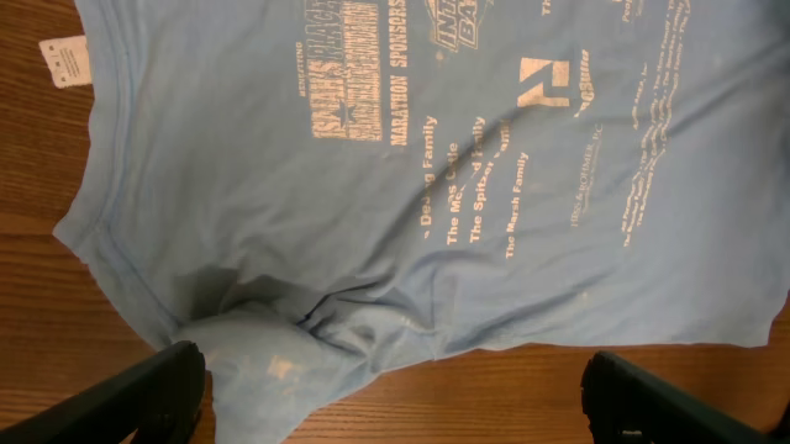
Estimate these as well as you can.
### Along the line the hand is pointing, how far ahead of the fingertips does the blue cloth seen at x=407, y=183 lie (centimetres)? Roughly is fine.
21 cm along the approach axis.

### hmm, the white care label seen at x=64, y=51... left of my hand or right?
Left, judging by the image.

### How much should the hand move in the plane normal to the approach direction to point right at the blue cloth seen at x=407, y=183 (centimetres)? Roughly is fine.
The sideways and vertical offset from the gripper's axis to the blue cloth seen at x=407, y=183 is 1 cm right and 3 cm down.

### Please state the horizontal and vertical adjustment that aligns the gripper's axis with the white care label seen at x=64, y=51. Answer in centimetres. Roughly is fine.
It's 19 cm left and 6 cm up in the gripper's frame.

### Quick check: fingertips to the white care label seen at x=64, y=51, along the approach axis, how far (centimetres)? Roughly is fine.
About 18 cm, forward only.

